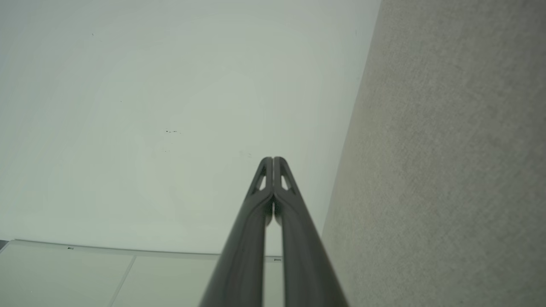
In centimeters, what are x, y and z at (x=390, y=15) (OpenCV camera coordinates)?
(15.2, -17.4, 26.1)

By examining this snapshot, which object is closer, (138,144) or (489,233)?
(489,233)

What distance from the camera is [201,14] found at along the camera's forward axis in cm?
48.4

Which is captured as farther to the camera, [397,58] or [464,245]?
[397,58]

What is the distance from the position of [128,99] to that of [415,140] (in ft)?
2.33

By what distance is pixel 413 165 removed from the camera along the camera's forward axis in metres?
0.20

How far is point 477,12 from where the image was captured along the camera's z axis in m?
0.14

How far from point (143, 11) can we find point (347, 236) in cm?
66.5

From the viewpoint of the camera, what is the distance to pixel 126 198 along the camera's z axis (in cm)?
81.0

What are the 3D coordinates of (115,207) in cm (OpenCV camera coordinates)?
(-63.3, 22.5, 83.3)

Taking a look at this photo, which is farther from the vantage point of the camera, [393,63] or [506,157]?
[393,63]

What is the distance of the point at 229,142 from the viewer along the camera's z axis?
0.69 meters

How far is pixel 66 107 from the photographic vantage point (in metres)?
0.62

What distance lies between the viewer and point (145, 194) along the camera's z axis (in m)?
0.80

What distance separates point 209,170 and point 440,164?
68.5 centimetres

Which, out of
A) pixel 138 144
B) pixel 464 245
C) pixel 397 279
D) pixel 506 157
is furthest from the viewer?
pixel 138 144

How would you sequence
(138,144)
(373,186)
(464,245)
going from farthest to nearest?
(138,144), (373,186), (464,245)

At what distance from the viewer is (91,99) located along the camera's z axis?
610mm

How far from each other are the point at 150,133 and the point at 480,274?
0.76 metres

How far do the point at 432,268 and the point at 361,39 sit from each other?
499 mm

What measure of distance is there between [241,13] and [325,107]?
0.32 meters

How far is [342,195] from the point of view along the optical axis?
42.6 centimetres

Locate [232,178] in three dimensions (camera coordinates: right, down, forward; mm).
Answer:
(-144, 99, 774)
